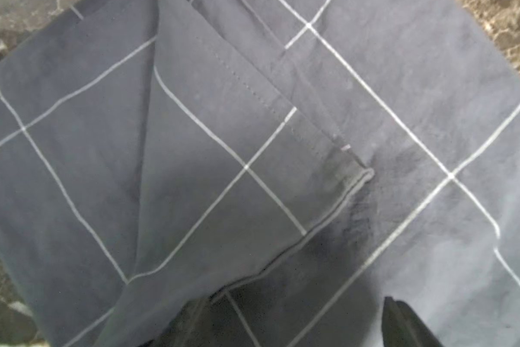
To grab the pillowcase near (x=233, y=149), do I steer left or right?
Hmm, left.

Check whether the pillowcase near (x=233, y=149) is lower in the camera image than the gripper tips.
No.

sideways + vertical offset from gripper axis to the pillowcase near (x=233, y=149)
You'd move 29 mm to the left and 34 mm up.

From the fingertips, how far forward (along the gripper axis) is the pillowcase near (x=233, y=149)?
Around 47 mm to go.

